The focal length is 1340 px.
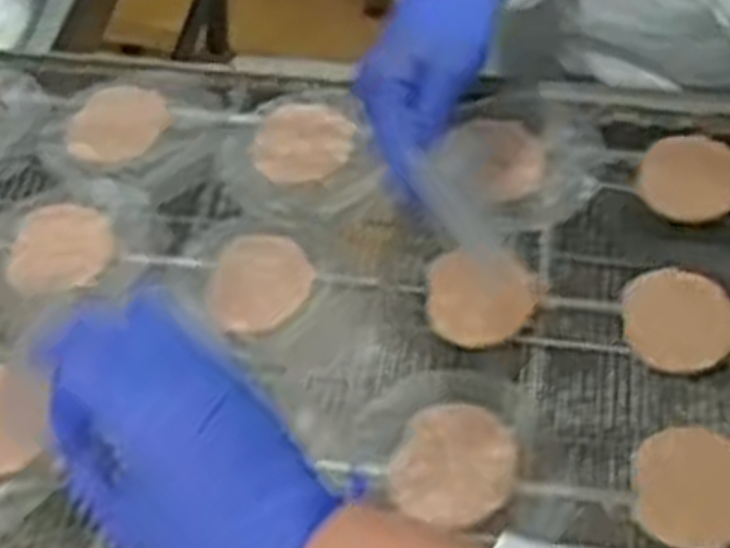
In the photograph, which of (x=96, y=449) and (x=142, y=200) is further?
(x=142, y=200)

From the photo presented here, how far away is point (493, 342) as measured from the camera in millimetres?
793

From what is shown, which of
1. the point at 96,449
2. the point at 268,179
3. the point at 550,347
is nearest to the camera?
the point at 96,449

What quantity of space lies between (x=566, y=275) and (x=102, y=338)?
0.331m

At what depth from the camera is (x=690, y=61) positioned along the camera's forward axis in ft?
3.246

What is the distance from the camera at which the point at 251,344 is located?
0.779 metres

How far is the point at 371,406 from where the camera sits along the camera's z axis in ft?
2.506

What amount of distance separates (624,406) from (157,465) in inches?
12.32

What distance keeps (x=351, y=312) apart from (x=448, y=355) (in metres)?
0.065

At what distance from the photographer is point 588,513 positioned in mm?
714

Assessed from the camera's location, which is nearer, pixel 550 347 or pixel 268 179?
pixel 550 347

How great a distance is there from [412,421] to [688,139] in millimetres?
277

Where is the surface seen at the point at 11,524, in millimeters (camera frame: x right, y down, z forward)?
(-181, 128, 707)

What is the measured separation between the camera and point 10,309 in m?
0.804

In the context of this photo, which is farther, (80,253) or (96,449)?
(80,253)

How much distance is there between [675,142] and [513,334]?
0.182 m

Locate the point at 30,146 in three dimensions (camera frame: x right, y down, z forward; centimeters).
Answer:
(-22.3, -8.5, 90.0)

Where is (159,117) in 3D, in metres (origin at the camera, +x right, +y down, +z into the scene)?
(-0.139, -0.107, 0.912)

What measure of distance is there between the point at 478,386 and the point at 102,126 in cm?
32.3

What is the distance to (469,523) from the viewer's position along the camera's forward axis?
2.345ft

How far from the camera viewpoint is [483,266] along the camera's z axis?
0.809 metres

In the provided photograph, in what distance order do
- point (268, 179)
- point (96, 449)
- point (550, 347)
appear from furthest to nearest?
point (268, 179) → point (550, 347) → point (96, 449)

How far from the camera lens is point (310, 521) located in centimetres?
55.2
